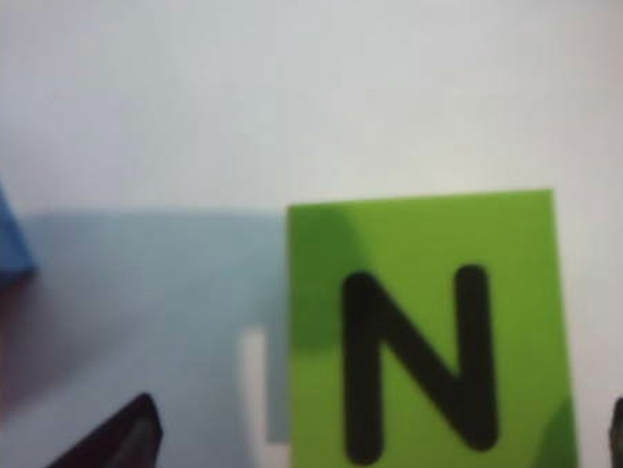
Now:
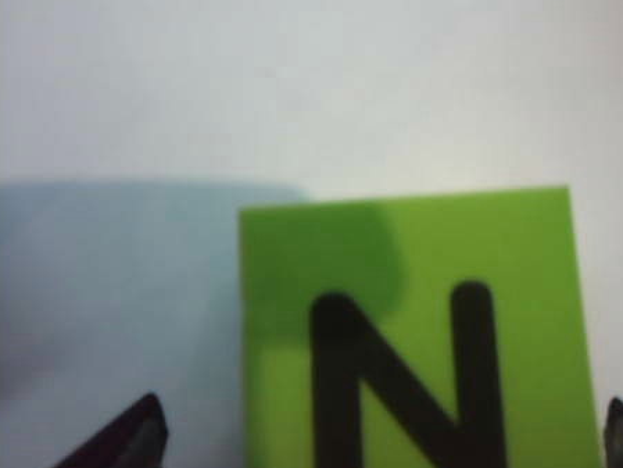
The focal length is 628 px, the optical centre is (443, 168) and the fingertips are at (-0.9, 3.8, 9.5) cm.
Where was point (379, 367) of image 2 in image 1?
[396, 331]
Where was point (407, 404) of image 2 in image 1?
[418, 361]
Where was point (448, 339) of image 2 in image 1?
[452, 311]
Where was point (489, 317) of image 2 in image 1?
[485, 295]
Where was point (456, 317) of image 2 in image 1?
[459, 294]
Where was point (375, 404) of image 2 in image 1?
[392, 360]
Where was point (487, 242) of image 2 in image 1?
[484, 234]
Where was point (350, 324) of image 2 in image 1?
[373, 299]
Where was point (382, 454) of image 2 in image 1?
[398, 399]
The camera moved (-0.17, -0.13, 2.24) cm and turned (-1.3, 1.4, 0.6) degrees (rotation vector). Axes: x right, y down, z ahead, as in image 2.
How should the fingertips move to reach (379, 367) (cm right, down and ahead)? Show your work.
In image 1: (396, 331)
Lens distortion: small
With the camera's turn undone = (396, 331) rotated by (1.3, -1.4, -0.6) degrees = (382, 317)
Disparity in y = 317 - 367 = -50 px
Pixels from centre = 317 - 168 = 149 px
Depth = (focal length × move down - pixels from centre × move ahead) / disparity = (628 × (-0.13) - 149 × 2.24) / (-50) = (-81.64 - 333.76) / (-50) = -415.4 / (-50) = 8.3 cm
Right of the camera = (x - centre x) × depth / focal length = (379 - 443) × 8.3 / 628 = -0.8 cm
Down from the camera = (y - centre y) × depth / focal length = (367 - 168) × 8.3 / 628 = 2.6 cm
From the fingertips = (right, down, depth) - fingertips = (-0.8, 2.6, 8.3) - (-0.9, 3.8, 9.5) = (0.1, -1.2, -1.2) cm
Between the fingers? maybe
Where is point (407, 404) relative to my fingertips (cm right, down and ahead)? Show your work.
In image 1: (418, 361)
Lens distortion: small
With the camera's turn undone = (418, 361) rotated by (1.3, -1.4, -0.6) degrees = (405, 346)
Disparity in y = 346 - 404 = -58 px
Pixels from centre = 346 - 168 = 178 px
Depth = (focal length × move down - pixels from centre × move ahead) / disparity = (628 × (-0.13) - 178 × 2.24) / (-58) = (-81.64 - 398.72) / (-58) = -480.36 / (-58) = 8.3 cm
Right of the camera = (x - centre x) × depth / focal length = (407 - 443) × 8.3 / 628 = -0.5 cm
Down from the camera = (y - centre y) × depth / focal length = (404 - 168) × 8.3 / 628 = 3.1 cm
From the fingertips = (right, down, depth) - fingertips = (-0.5, 3.1, 8.3) - (-0.9, 3.8, 9.5) = (0.4, -0.7, -1.2) cm
Between the fingers? maybe
